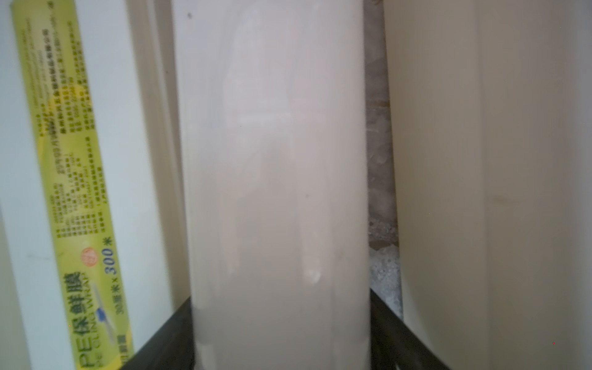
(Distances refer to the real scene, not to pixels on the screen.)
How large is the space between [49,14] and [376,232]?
0.572 ft

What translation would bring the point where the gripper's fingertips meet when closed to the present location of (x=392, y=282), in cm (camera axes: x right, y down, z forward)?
(6.2, 0.3, 2.5)

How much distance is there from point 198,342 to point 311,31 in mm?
97

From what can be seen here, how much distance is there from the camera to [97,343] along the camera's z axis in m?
0.088

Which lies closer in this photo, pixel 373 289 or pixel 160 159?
pixel 160 159

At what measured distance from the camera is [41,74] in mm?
82

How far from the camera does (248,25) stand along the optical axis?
0.062 meters

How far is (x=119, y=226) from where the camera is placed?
84 mm

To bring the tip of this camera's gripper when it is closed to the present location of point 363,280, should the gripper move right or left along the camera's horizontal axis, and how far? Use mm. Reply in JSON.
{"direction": "right", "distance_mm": 26}

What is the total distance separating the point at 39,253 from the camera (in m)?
0.086

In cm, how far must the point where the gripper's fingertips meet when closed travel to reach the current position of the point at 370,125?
9.6

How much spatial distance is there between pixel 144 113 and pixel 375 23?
12.2 centimetres

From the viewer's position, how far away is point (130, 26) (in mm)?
82

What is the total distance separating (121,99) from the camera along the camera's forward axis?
8.1 cm

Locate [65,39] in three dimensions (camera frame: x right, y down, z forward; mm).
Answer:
(-87, -53, 82)

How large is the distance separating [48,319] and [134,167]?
0.071 m

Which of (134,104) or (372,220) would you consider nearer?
(134,104)

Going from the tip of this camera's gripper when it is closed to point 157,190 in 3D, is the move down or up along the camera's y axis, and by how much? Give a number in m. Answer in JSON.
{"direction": "up", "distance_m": 0.048}

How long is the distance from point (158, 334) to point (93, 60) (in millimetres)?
98

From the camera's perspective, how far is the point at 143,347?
64 millimetres

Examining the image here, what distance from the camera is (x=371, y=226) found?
0.119 meters

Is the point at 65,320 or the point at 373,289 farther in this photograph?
the point at 373,289

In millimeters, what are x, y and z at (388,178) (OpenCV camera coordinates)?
(59, -2, 117)

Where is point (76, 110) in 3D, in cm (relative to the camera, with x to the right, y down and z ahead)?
(-8.4, -2.7, 8.3)

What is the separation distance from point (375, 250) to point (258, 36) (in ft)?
0.372
